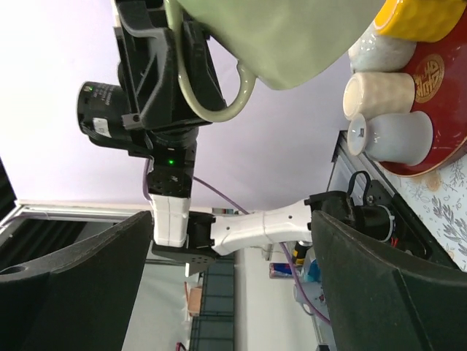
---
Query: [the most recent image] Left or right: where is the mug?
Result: Right
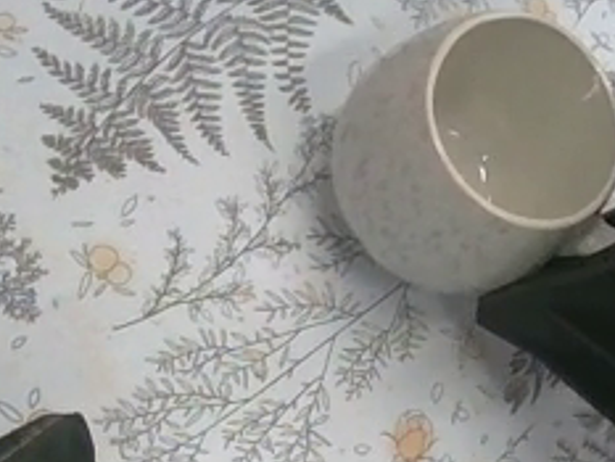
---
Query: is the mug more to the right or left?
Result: Right
